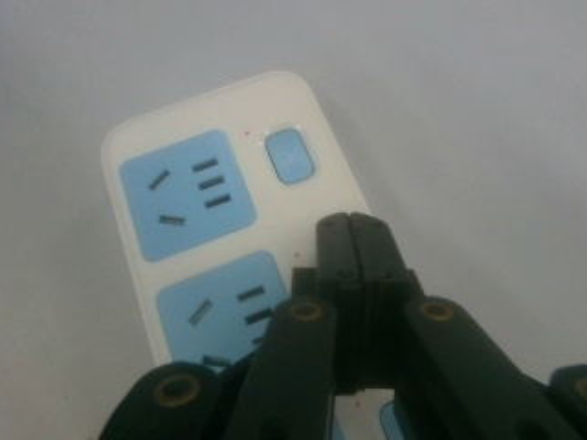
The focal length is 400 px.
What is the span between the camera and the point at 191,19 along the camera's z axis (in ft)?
0.578

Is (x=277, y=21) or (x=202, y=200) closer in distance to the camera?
(x=202, y=200)

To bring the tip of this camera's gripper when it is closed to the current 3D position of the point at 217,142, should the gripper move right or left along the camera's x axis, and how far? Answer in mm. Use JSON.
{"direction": "left", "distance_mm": 38}

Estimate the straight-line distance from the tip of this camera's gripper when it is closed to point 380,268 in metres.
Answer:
0.033

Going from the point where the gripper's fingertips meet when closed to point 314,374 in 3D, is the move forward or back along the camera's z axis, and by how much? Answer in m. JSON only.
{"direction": "back", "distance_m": 0.056}

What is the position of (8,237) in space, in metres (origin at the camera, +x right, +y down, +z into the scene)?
(-0.104, 0.006, 0.150)

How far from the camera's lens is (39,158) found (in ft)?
0.522

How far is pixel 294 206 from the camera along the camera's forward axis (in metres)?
0.118

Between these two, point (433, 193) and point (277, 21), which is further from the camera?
point (277, 21)

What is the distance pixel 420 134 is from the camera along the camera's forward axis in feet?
0.510

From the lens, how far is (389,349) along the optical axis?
0.079 metres

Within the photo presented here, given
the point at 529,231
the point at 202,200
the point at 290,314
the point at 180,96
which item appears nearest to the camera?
the point at 290,314

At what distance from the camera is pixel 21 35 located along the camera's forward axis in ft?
0.580

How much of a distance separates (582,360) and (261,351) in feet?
0.412

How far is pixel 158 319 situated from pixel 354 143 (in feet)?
0.311

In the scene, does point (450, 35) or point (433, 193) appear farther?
point (450, 35)

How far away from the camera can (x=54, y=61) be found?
0.565ft

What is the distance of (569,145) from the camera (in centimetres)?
15.2

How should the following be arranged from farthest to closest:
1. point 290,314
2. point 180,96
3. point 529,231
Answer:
point 180,96, point 529,231, point 290,314

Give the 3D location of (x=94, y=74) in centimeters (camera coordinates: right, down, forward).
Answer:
(-8.3, -6.1, 17.0)

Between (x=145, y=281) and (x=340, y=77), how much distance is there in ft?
0.361

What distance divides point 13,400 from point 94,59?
132 millimetres

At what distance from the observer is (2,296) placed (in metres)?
0.144

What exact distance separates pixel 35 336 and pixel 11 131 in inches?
3.24

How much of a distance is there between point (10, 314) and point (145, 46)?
0.382 ft

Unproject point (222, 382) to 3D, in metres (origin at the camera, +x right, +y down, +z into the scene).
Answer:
(-0.011, 0.025, 0.061)

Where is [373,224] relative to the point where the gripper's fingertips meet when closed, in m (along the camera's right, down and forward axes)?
(0.004, -0.005, -0.019)
